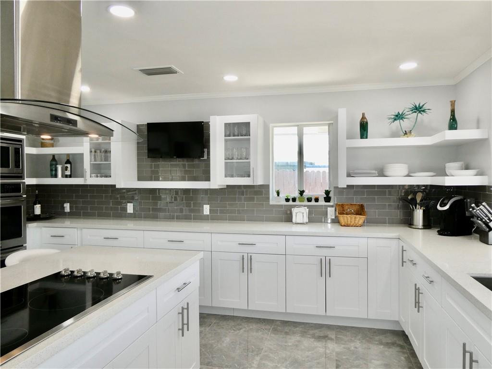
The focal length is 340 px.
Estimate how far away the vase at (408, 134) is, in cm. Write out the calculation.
Endpoints: (401, 136), (414, 135)
Actual span ~ 13.5 cm
Span in the image = sqrt((414 - 401)**2 + (136 - 135)**2) = 13 px
Distance from the camera = focal length * actual span / span in the image = 340 * 13.5 / 13 = 353.1 cm
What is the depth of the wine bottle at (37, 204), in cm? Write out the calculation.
Endpoints: (37, 190), (37, 216)
Actual span ~ 33.7 cm
Span in the image = 216 - 190 = 26 px
Distance from the camera = focal length * actual span / span in the image = 340 * 33.7 / 26 = 440.7 cm
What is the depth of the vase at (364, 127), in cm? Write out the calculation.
Endpoints: (364, 112), (363, 139)
Actual span ~ 27.9 cm
Span in the image = sqrt((364 - 363)**2 + (139 - 112)**2) = 27 px
Distance from the camera = focal length * actual span / span in the image = 340 * 27.9 / 27 = 351.3 cm
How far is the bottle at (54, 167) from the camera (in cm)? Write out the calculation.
Endpoints: (53, 154), (53, 178)
Actual span ~ 30.6 cm
Span in the image = 178 - 154 = 24 px
Distance from the camera = focal length * actual span / span in the image = 340 * 30.6 / 24 = 433.5 cm
